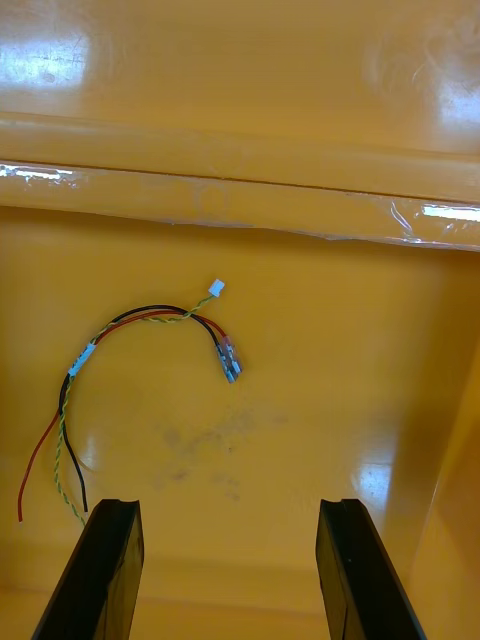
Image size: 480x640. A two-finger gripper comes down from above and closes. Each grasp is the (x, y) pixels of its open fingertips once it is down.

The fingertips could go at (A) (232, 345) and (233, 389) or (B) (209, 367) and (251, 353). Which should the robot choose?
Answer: B

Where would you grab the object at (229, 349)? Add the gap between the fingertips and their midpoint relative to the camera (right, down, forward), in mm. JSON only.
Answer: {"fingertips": [[202, 367], [256, 347]], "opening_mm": 33, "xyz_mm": [-1, 21, 223]}

